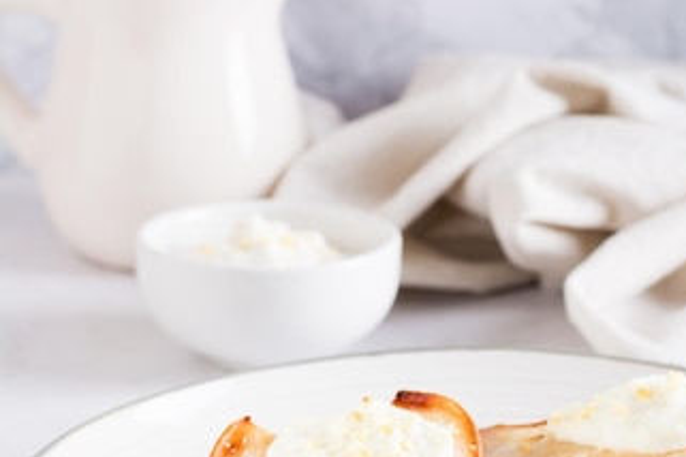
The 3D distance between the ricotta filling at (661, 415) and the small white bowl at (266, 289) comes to 8.3 inches.
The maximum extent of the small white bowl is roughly 3.3 inches.
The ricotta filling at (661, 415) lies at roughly 28.1 inches from the camera.
